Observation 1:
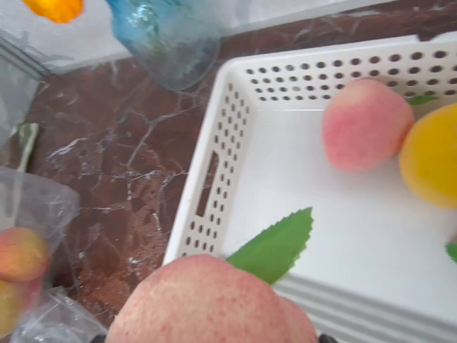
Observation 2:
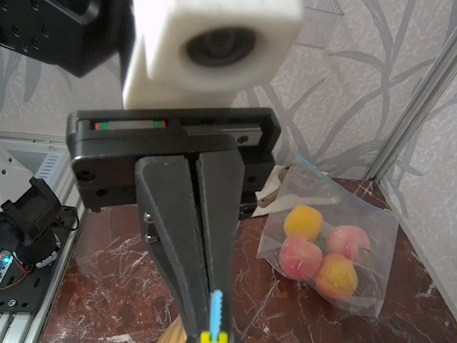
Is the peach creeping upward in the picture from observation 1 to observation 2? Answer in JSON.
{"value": "no"}
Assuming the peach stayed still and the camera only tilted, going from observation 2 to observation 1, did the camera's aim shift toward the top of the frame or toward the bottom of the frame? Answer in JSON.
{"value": "toward the bottom of the frame"}
